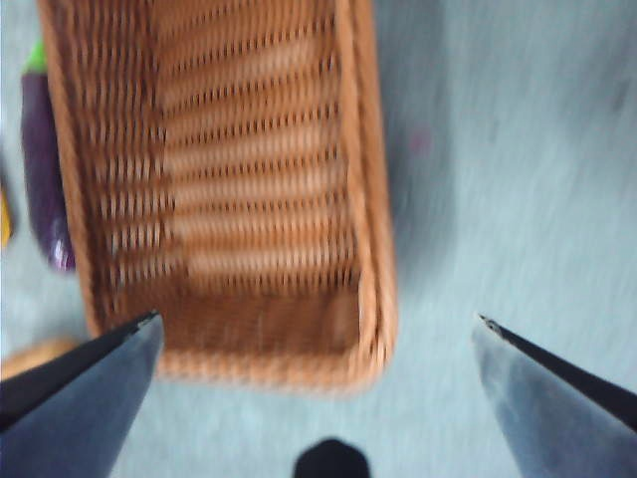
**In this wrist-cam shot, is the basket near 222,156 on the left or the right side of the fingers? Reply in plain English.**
To line up with the basket near 222,156, the gripper must shift left.

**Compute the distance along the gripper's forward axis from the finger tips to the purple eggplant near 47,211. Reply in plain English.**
Along the gripper's pointing direction, the purple eggplant near 47,211 lies ahead of the fingertips by 183 mm.

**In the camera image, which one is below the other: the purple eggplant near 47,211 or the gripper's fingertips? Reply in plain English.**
The gripper's fingertips appear below the purple eggplant near 47,211 in the camera image.

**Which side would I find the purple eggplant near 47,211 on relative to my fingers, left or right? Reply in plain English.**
In this image, the purple eggplant near 47,211 sits on the gripper's left.

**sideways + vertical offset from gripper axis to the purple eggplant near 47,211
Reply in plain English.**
Aligning the claw with the purple eggplant near 47,211 in the gripper's frame takes 193 mm left and 24 mm down.

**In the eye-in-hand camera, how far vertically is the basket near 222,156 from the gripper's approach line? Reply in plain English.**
Seen from the wrist camera, the basket near 222,156 sits off the gripper axis vertically, at 18 mm up.

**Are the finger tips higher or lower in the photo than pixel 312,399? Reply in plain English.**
In the photo, the finger tips appear higher than pixel 312,399.

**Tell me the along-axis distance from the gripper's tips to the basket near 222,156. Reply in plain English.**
The approach depth from the fingertips to the basket near 222,156 is about 165 mm.

